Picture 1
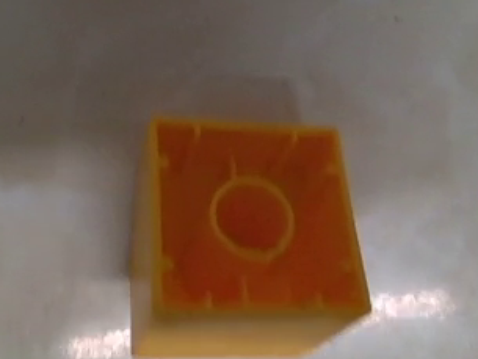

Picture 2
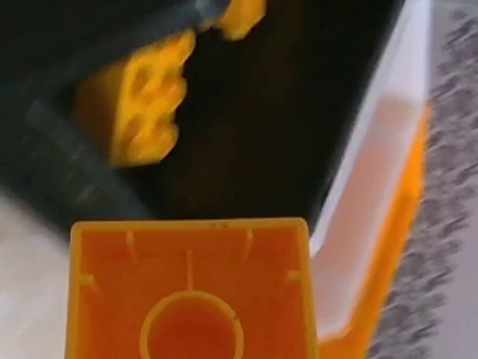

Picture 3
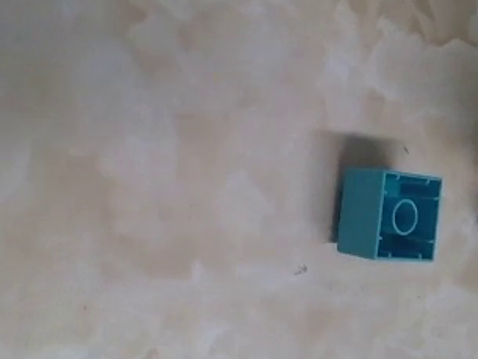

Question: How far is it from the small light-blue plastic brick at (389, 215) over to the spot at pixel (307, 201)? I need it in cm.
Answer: 2.9 cm.

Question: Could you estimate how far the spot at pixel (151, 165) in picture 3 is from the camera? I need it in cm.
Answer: 19.2 cm.

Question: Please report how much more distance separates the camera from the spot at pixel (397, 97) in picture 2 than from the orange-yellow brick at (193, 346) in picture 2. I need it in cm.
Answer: 26.6 cm.

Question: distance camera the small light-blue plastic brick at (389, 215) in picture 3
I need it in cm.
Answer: 22.5 cm.

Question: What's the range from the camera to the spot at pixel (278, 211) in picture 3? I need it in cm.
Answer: 22.2 cm.

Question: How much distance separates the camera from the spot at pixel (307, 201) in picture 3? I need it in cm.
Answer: 22.9 cm.

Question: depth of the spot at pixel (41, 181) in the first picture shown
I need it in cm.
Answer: 10.3 cm.

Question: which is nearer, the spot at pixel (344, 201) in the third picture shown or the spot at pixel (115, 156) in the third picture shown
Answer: The spot at pixel (115, 156) in the third picture shown.

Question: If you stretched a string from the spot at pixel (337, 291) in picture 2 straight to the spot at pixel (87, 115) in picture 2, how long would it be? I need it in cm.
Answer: 17.0 cm.

